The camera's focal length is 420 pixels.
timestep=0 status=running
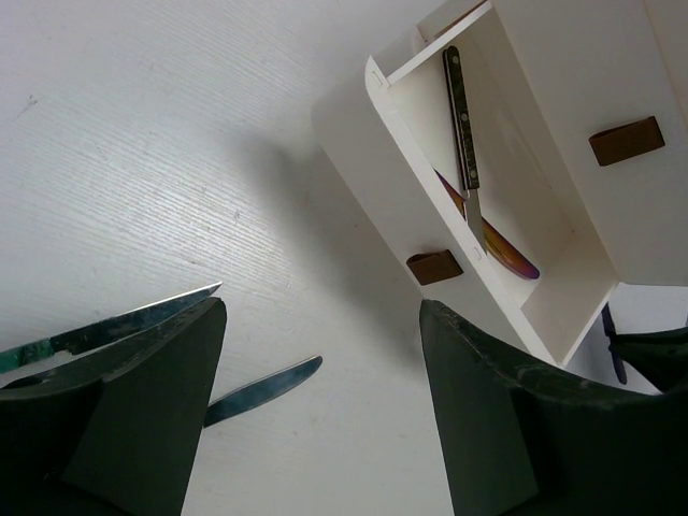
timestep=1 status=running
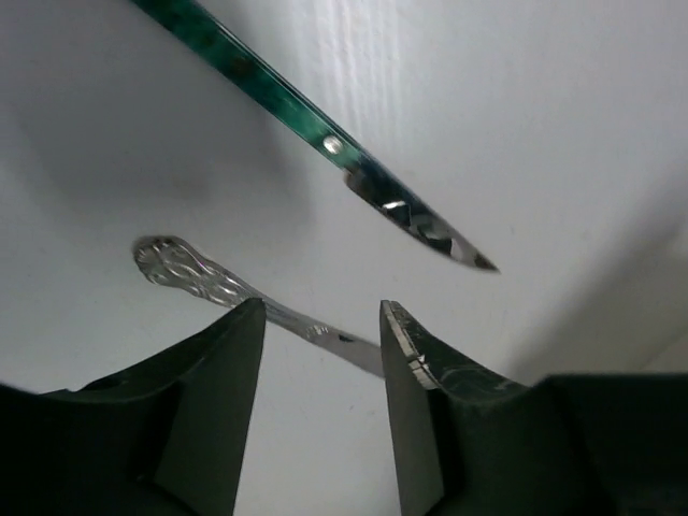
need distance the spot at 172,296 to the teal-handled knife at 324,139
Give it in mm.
Approximately 109 millimetres.
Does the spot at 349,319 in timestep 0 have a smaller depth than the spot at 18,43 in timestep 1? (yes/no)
No.
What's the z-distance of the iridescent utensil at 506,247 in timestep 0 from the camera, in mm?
Approximately 364 millimetres.
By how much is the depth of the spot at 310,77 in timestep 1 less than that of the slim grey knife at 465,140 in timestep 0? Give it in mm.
180 millimetres.
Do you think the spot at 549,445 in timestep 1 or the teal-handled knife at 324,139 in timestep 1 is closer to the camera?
The spot at 549,445 in timestep 1.
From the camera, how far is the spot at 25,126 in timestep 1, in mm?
Approximately 151 millimetres.
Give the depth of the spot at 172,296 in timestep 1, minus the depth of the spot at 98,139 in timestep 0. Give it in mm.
-87 millimetres.
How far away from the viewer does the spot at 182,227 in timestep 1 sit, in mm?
Approximately 189 millimetres.
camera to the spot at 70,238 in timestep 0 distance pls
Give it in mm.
Approximately 288 millimetres.
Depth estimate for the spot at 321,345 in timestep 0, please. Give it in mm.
Approximately 379 millimetres.
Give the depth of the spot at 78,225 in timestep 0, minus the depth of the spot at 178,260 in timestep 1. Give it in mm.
93 millimetres.
